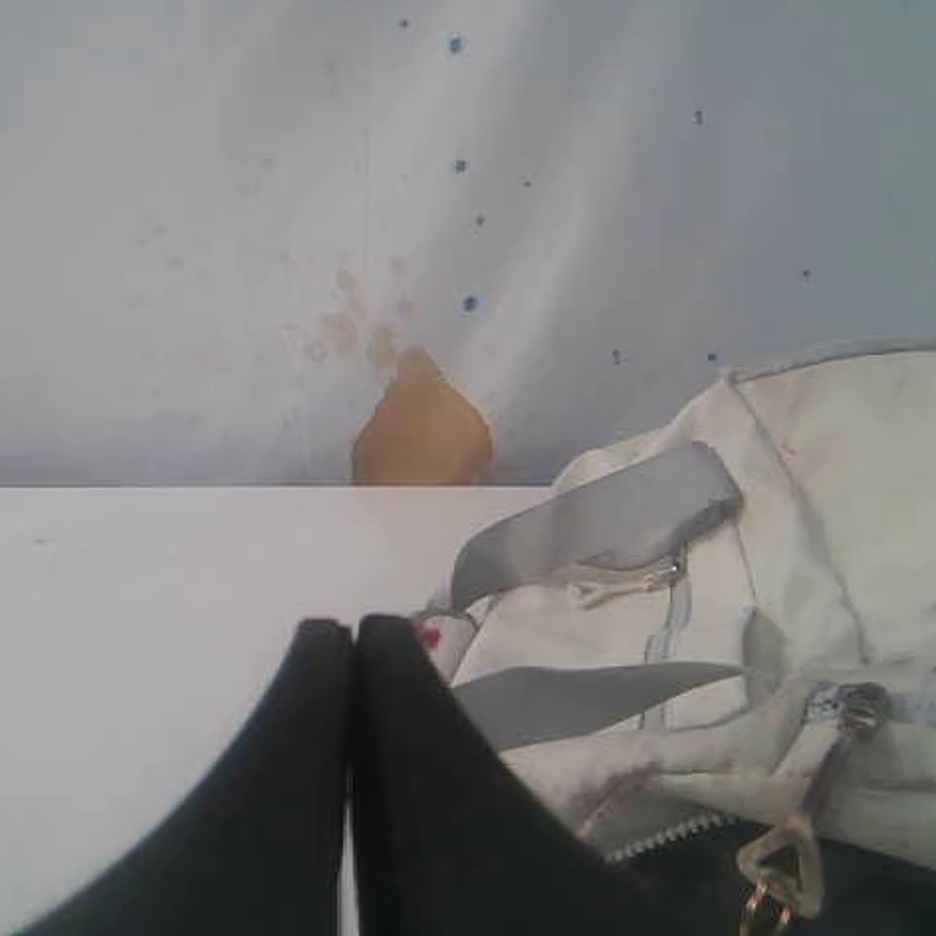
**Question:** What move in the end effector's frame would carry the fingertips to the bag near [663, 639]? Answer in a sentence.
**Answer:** The fingertips will meet the bag near [663, 639] after a gripper-frame move of 5.7 in right, 7.0 in down and 11.0 in forward.

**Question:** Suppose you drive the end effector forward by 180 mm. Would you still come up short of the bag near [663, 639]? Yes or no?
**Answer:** yes

